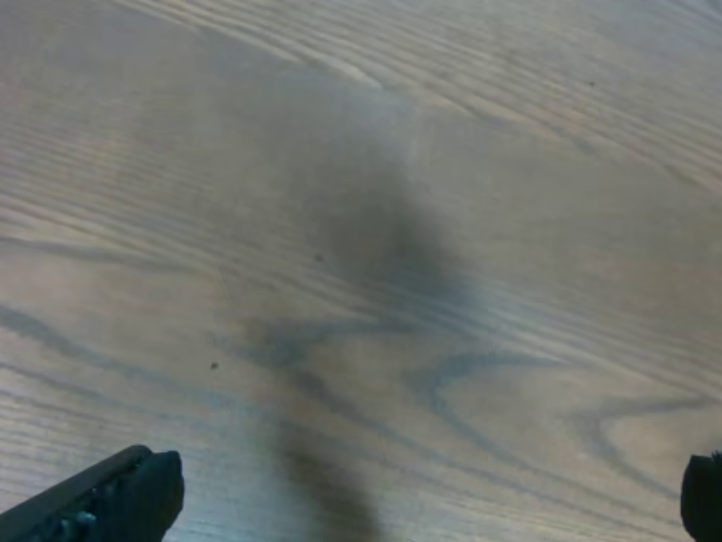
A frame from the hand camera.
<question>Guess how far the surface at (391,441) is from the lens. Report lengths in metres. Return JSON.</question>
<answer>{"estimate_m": 0.330}</answer>
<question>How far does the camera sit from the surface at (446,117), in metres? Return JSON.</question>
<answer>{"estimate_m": 0.427}</answer>
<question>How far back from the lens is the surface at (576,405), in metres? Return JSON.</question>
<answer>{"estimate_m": 0.348}</answer>
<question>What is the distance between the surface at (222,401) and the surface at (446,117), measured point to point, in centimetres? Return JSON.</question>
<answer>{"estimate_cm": 25.9}</answer>
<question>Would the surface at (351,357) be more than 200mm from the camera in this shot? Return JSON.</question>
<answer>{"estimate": true}</answer>
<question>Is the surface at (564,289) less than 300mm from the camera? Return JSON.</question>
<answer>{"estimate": false}</answer>
